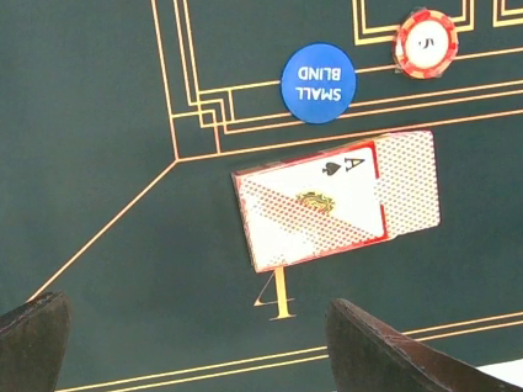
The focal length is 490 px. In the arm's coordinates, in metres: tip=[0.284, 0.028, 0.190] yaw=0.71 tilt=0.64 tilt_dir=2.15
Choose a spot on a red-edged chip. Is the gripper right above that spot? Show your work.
Red-edged chip: at (426, 42)
Spot straight below the gripper: (182, 211)
Gap right in the picture ~ 0.154 m
Gap up in the picture ~ 0.108 m
Picture right, in the arm's axes = (cos(yaw), sin(yaw)) = (cos(0.71), sin(0.71)) = (0.758, 0.652)
Picture up, in the arm's axes = (-sin(yaw), cos(yaw)) = (-0.652, 0.758)
Move = gap right * picture right + gap up * picture up = 0.154 * (0.758, 0.652) + 0.108 * (-0.652, 0.758) = (0.046, 0.182) m
Goal = tip + move = (0.284, 0.028) + (0.046, 0.182) = (0.330, 0.210) m
Length of the move = sqrt(0.046**2 + 0.182**2) = 0.188 m
Lined up (within 0.02 m)? 0.188 >= 0.02, so no
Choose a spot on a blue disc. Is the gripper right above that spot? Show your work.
Blue disc: at (319, 74)
Spot straight below the gripper: (182, 211)
Gap right in the picture ~ 0.087 m
Gap up in the picture ~ 0.087 m
Picture right, in the arm's axes = (cos(yaw), sin(yaw)) = (cos(0.71), sin(0.71)) = (0.758, 0.652)
Picture up, in the arm's axes = (-sin(yaw), cos(yaw)) = (-0.652, 0.758)
Move = gap right * picture right + gap up * picture up = 0.087 * (0.758, 0.652) + 0.087 * (-0.652, 0.758) = (0.009, 0.123) m
Goal = tip + move = (0.284, 0.028) + (0.009, 0.123) = (0.293, 0.151) m
Length of the move = sqrt(0.009**2 + 0.123**2) = 0.123 m
Lined up (within 0.02 m)? 0.123 >= 0.02, so no
